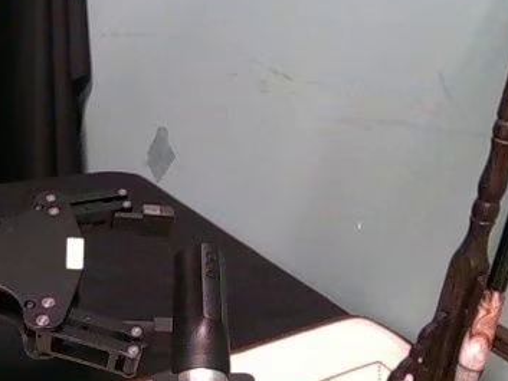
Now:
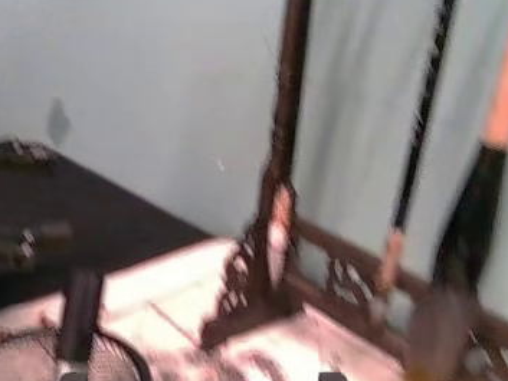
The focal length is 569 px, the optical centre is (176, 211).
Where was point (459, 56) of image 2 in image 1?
out of view
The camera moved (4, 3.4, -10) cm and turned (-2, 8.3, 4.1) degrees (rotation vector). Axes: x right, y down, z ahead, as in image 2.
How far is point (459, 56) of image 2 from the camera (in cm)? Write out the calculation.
Match in image 1: out of view, so can't triangulate
Depth: about 38.4 cm
